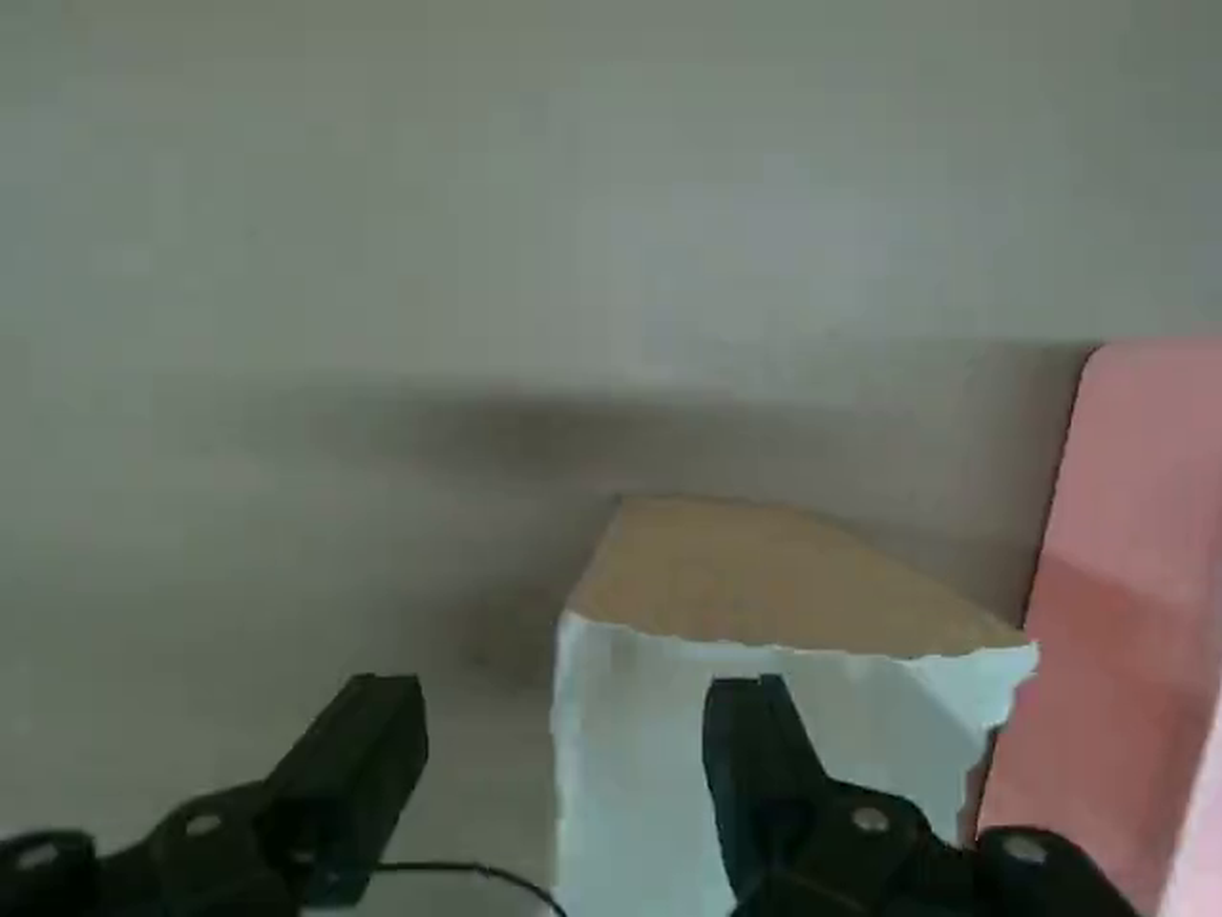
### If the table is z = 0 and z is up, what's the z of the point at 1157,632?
0.072 metres.

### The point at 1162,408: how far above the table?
0.054 metres.

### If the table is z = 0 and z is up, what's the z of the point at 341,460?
0.000 metres.

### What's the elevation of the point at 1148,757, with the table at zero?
0.080 metres.

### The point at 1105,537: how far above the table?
0.039 metres.

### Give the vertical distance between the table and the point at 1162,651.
0.076 metres.

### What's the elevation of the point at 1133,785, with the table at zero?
0.078 metres.

